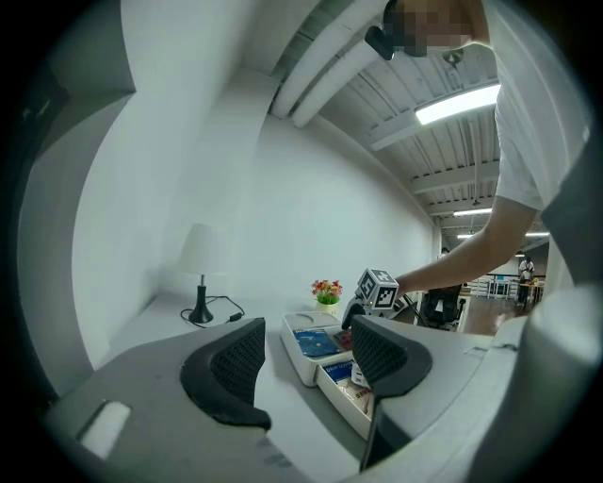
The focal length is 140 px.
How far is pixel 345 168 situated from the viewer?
1529mm

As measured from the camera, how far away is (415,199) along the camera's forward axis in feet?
8.498

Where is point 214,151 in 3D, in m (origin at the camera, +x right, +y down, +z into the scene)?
(-0.548, -0.563, 0.704)

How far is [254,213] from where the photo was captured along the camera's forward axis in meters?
1.041

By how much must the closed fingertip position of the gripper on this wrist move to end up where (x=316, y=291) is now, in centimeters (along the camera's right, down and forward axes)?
(5.7, 19.8, 58.9)

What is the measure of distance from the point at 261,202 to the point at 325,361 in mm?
1062

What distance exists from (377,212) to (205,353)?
6.991ft

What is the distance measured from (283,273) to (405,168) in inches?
114.64

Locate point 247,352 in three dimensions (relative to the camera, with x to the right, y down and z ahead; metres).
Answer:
(-0.037, 0.073, 0.077)

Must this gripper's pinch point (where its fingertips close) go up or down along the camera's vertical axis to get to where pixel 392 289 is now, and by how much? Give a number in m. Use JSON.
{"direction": "down", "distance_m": 0.054}

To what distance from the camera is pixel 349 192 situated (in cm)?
154.5

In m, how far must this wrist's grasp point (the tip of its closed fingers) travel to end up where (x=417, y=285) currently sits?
0.334

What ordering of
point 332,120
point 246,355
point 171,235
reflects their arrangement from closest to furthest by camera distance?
1. point 246,355
2. point 171,235
3. point 332,120

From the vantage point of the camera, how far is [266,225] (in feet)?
3.563

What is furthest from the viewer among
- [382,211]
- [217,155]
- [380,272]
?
[382,211]

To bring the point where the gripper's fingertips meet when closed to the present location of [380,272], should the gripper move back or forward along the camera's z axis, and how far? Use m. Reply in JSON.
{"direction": "forward", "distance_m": 0.218}

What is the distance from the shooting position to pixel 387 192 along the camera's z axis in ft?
6.570

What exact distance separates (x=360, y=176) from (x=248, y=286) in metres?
1.769

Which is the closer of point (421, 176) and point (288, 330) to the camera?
point (288, 330)

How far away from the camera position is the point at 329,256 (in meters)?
1.394

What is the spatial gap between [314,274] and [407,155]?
2.531 metres

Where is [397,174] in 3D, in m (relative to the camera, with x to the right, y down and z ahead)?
(1.653, -1.195, 2.107)

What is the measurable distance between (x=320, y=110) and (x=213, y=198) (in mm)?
1546

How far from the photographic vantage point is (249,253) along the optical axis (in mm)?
1015

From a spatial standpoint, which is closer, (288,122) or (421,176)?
(288,122)

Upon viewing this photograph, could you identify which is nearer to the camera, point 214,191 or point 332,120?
point 214,191

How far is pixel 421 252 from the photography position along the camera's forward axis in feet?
9.243
